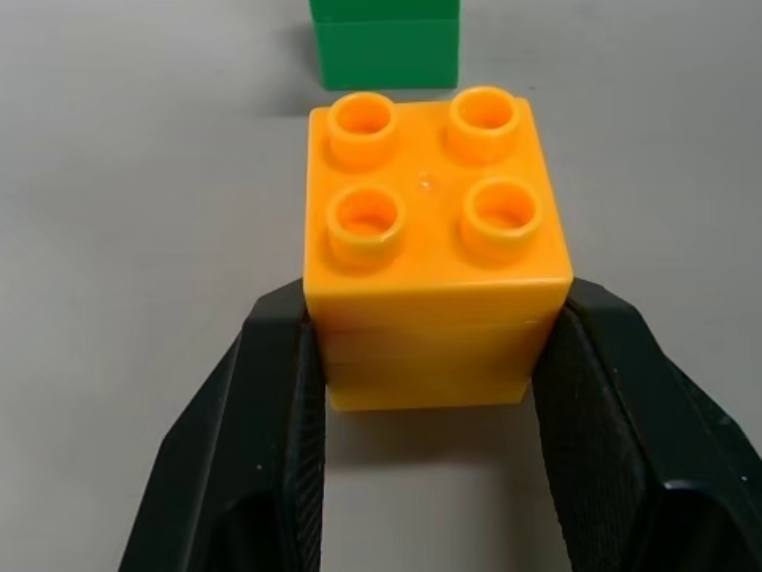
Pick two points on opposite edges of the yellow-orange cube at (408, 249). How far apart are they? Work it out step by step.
Physical span ≈ 3.2 cm
Opposite edges: (304, 254), (565, 243)
Span in pixels = √((565 - 304)² + (254 - 243)²) = 261 px
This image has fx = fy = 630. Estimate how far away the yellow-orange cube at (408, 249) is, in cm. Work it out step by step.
Distance from the camera = focal length · physical span / span in pixels = 630 · 3.2 / 261 = 7.7 cm
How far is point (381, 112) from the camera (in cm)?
8.6
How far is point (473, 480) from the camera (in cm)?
8.5
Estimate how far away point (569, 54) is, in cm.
14.3
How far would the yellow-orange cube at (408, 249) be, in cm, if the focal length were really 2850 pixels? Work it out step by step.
Distance from the camera = focal length · physical span / span in pixels = 2850 · 3.2 / 261 = 34.9 cm
